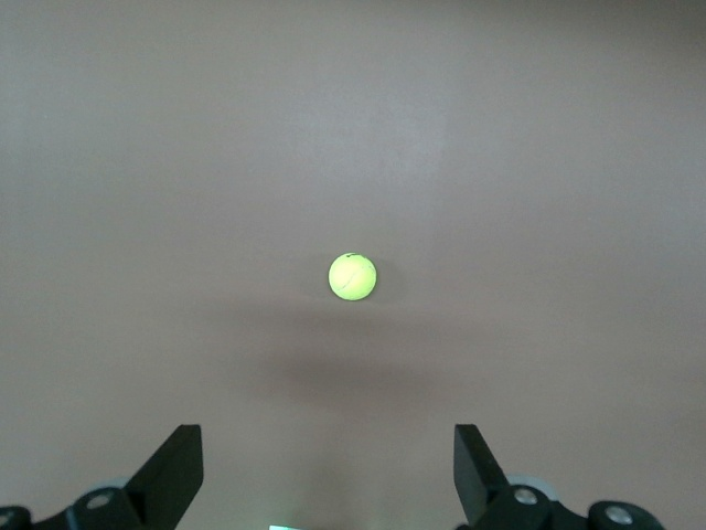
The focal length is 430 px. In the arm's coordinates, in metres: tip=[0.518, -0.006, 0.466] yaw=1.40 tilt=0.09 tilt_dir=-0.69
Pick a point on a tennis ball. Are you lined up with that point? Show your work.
Tennis ball: pixel (351, 273)
Where the gripper would land: (363, 262)
Gap right in the picture ≈ -0.017 m
Gap up in the picture ≈ -0.014 m
Picture right, in the arm's axes = (cos(yaw), sin(yaw)) = (cos(1.40), sin(1.40)) = (0.170, 0.985)
Picture up, in the arm's axes = (-sin(yaw), cos(yaw)) = (-0.985, 0.170)
Move = gap right * picture right + gap up * picture up = -0.017 * (0.170, 0.985) + (-0.014) * (-0.985, 0.170) = (0.011, -0.019) m
Goal = tip + move = (0.518, -0.006) + (0.011, -0.019) = (0.529, -0.025) m
Length of the move = sqrt(0.011^2 + (-0.019)^2) = 0.022 m
Lined up (within 0.02 m)? 0.022 >= 0.02, so no
